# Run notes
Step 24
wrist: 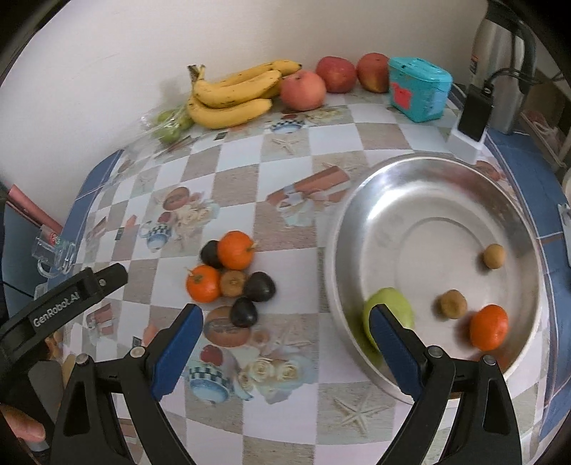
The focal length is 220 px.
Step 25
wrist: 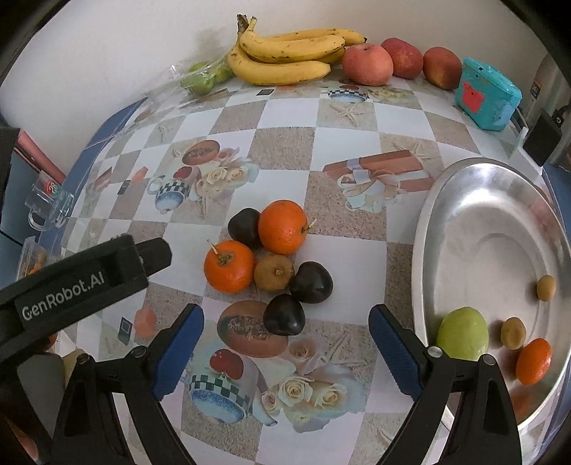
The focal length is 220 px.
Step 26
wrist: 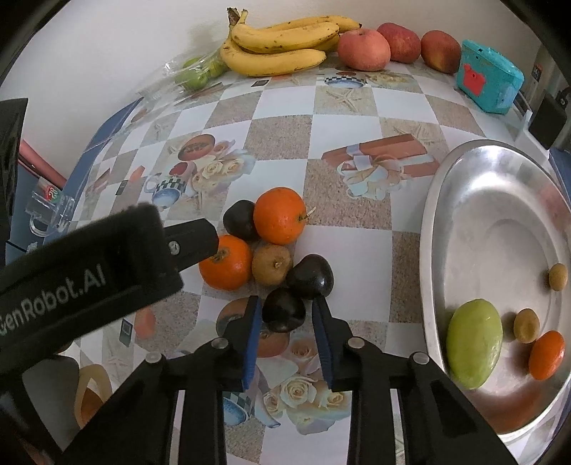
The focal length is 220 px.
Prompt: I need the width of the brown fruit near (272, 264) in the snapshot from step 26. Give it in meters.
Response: Approximately 0.023 m

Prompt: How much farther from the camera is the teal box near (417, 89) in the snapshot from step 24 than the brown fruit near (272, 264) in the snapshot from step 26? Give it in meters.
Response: 0.067 m

